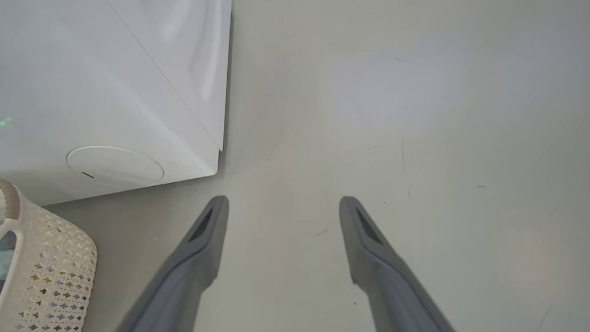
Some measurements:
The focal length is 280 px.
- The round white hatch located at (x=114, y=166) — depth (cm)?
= 31.9
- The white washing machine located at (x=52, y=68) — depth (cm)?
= 18.9
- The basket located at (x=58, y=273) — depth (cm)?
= 29.1
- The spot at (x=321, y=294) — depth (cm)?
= 27.9
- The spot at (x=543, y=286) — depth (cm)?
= 24.0
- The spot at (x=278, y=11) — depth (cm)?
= 52.3
